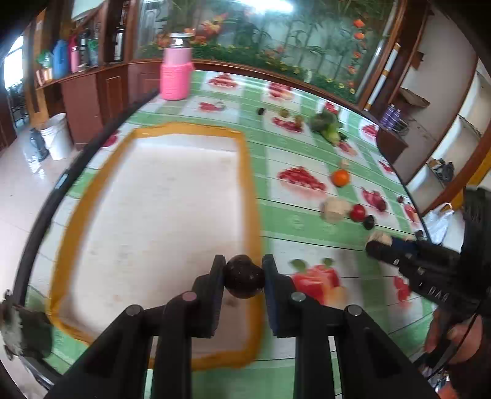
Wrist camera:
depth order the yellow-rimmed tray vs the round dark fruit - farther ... The yellow-rimmed tray
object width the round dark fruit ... 0.03 m
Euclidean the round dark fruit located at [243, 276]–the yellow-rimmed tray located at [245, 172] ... 0.15 m
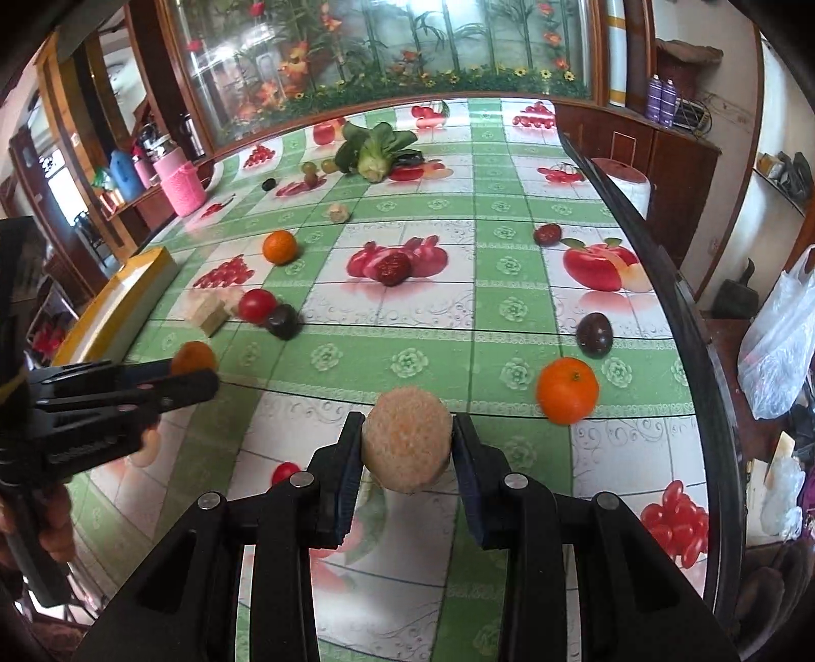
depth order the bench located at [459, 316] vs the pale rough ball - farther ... The bench
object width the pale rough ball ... 0.03 m
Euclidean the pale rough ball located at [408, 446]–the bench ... 0.13 m
